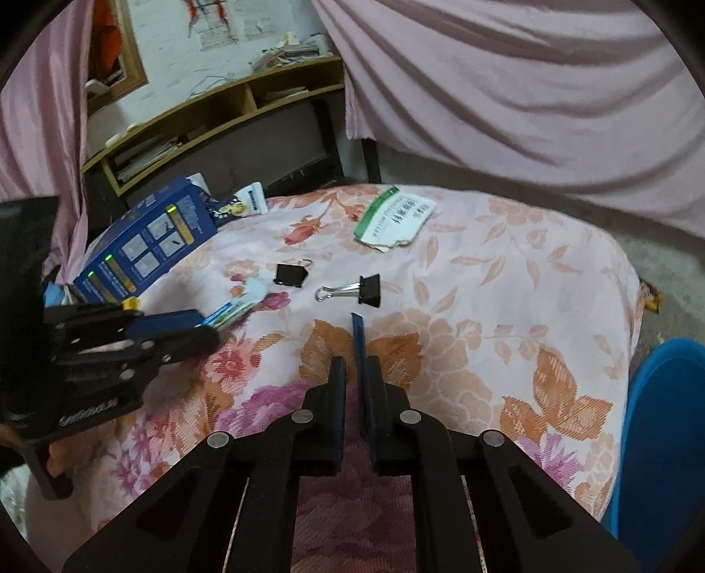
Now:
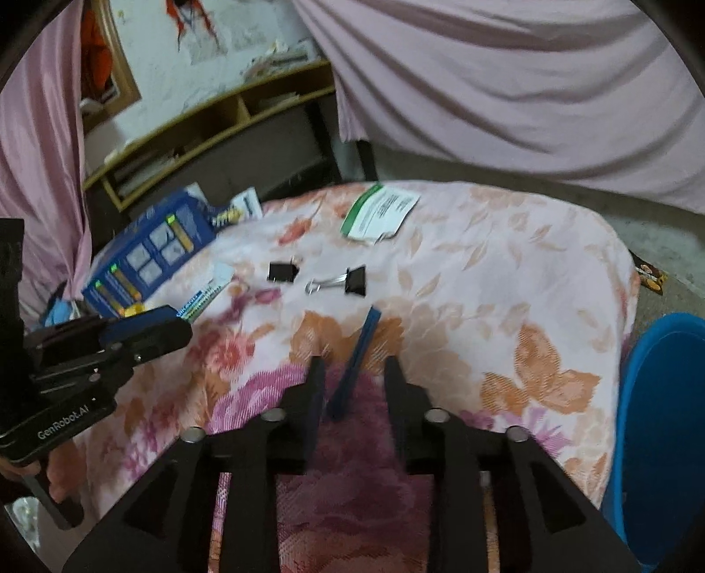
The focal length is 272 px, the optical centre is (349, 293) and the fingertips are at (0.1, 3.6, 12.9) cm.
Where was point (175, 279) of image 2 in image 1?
[173, 273]
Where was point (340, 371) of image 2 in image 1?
[357, 391]
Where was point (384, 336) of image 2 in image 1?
[401, 353]
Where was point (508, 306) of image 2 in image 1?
[526, 327]
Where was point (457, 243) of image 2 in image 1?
[474, 257]
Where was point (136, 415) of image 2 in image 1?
[128, 421]
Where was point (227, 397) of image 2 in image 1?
[230, 411]
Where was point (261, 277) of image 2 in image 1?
[266, 278]
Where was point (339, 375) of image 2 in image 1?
[356, 396]
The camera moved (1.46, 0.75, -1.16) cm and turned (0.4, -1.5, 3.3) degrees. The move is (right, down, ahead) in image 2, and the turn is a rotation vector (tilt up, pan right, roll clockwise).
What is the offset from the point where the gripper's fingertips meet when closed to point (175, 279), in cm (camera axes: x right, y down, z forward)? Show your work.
In image 1: (173, 273)
Lens distortion: too large to triangulate
Depth ≈ 27.2 cm
Right of the camera ≈ -20.6 cm
Down from the camera ≈ -1.7 cm
Offset = (right, down, depth) − fingertips = (-20.6, -1.7, 27.2) − (0.1, 3.6, 12.9) = (-20.7, -5.3, 14.3) cm
If I closed now, would that point be between the fingertips? no
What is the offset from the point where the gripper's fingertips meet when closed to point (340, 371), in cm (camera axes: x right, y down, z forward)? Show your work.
In image 1: (357, 391)
Lens distortion: small
Without the rotation = (357, 391) rotated by (-0.4, 1.5, -3.3) degrees = (370, 392)
Disparity in x = 370 − 340 = 30 px
Pixels from centre = 370 − 349 = 21 px
Depth = (focal length × move right − pixels from centre × move ahead) ÷ disparity = (272 × 1.46 − 21 × (-1.16)) ÷ 30 = (397.12 − (-24.36)) ÷ 30 = 421.48 ÷ 30 = 14.0 cm
Right of the camera = (x − centre x) × depth ÷ focal length = (340 − 349) × 14.0 ÷ 272 = -0.5 cm
Down from the camera = (y − centre y) × depth ÷ focal length = (371 − 293) × 14.0 ÷ 272 = 4.0 cm
Offset = (right, down, depth) − fingertips = (-0.5, 4.0, 14.0) − (0.1, 3.6, 12.9) = (-0.6, 0.4, 1.1) cm
If I closed now, would that point be between the fingertips? maybe
